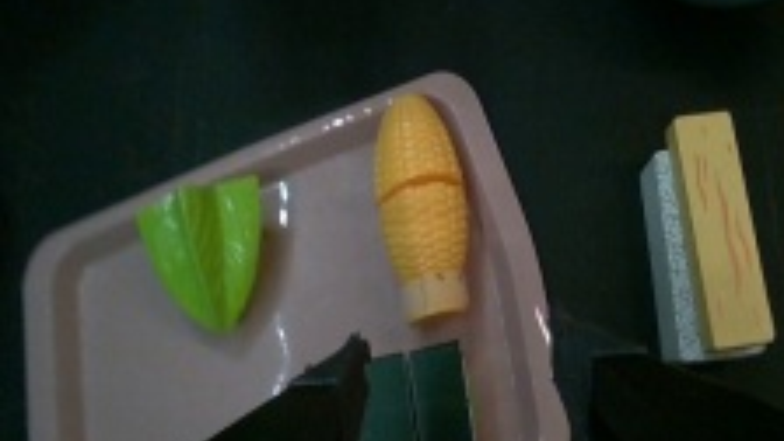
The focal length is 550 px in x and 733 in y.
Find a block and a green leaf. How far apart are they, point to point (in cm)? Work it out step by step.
Block: pixel (729, 281), depth ≈ 22.8 cm
Green leaf: pixel (190, 225), depth ≈ 22.8 cm
Offset across the image ≈ 22.6 cm
Depth offset = 22.8 - 22.8 = 0.0 cm
Distance = sqrt(offset across the image^2 + depth offset^2) = sqrt(22.6^2 + 0.0^2) = 22.6 cm
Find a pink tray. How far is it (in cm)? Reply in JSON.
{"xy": [124, 386], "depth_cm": 24.6}
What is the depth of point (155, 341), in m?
0.249
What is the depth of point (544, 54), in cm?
28.2
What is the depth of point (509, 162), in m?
0.271
